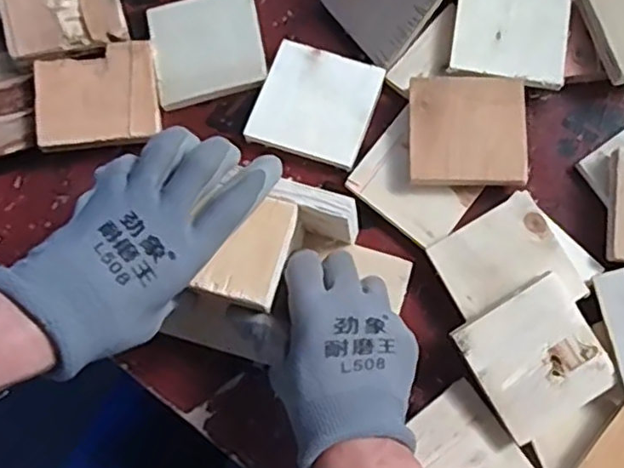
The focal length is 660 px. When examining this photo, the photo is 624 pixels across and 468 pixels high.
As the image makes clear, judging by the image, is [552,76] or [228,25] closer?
[552,76]

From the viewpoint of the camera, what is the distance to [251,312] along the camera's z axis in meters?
0.46

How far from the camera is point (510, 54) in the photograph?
0.51 metres

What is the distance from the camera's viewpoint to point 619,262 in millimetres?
470

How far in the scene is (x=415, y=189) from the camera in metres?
0.51

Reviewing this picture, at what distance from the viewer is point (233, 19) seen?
559mm

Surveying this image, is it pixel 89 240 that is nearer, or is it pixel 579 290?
pixel 89 240

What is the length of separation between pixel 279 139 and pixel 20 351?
0.25m

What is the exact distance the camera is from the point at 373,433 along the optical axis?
1.295ft

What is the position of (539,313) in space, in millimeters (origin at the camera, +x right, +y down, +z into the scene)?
(162, 57, 458)

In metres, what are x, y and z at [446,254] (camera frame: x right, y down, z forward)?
(0.102, 0.016, 0.489)

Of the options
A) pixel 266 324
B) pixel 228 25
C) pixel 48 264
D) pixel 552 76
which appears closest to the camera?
pixel 48 264

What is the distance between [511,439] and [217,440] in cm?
21.1

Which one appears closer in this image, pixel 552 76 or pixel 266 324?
pixel 266 324

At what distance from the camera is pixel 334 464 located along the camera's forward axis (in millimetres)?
393

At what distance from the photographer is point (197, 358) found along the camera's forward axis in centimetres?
50.7

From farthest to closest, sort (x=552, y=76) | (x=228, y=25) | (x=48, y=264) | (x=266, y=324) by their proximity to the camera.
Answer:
(x=228, y=25) > (x=552, y=76) > (x=266, y=324) > (x=48, y=264)

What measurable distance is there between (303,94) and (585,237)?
25.0 cm

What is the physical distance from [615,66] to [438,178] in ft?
0.55

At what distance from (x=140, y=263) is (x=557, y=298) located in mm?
282

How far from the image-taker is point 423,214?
50.6 centimetres

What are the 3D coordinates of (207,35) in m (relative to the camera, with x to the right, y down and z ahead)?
(-0.086, -0.167, 0.560)

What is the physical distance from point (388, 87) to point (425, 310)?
0.615 ft
